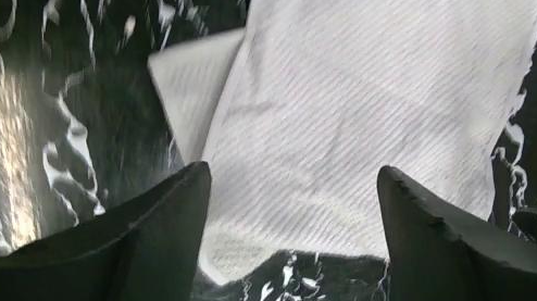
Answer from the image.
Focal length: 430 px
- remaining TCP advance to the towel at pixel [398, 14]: 0.167 m
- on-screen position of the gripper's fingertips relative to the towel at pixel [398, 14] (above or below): below
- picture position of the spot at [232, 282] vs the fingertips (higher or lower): lower
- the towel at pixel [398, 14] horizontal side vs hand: right
